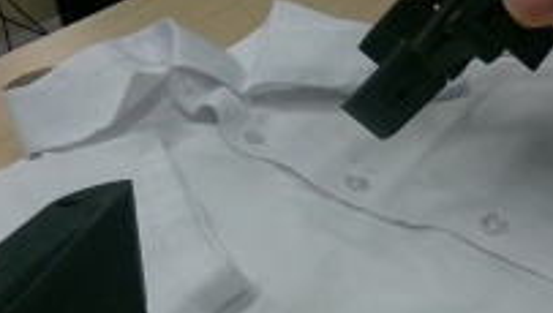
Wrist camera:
(1) Depth-wise, point (224,243) or point (347,39): which comes first?
Solution: point (224,243)
(2) Which is farther out, point (355,229) or point (222,69)?
Solution: point (222,69)
(3) Out of point (284,39) and point (88,83), which one is the farther away?
Solution: point (284,39)
